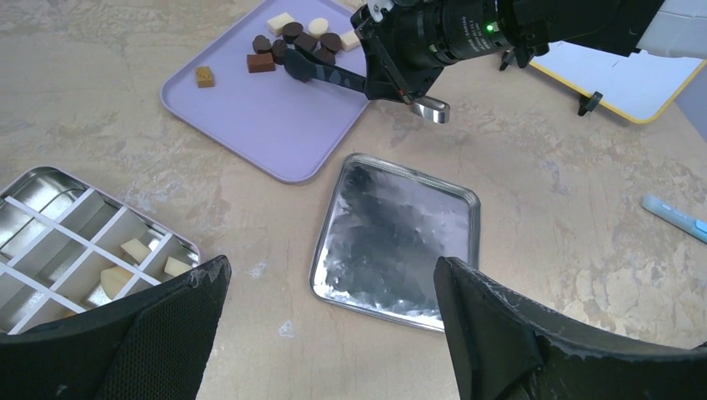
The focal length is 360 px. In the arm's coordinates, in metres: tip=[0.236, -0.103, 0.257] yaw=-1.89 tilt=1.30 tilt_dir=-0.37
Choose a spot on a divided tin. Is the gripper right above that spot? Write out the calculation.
Divided tin: at (38, 193)
Where the gripper would land: (305, 334)
Offset right in the picture ≈ -0.255 m
Offset up in the picture ≈ 0.109 m
Picture right, in the arm's axes = (cos(yaw), sin(yaw)) = (cos(-1.89), sin(-1.89)) = (-0.314, -0.949)
Picture up, in the arm's axes = (-sin(yaw), cos(yaw)) = (0.949, -0.314)
Move = offset right · picture right + offset up · picture up = -0.255 · (-0.314, -0.949) + 0.109 · (0.949, -0.314) = (0.184, 0.208) m
Target = tip + move = (0.236, -0.103) + (0.184, 0.208) = (0.420, 0.105) m
Length of the move = √(0.184² + 0.208²) = 0.278 m
Lined up (within 0.02 m)? 0.278 ≥ 0.02, so no
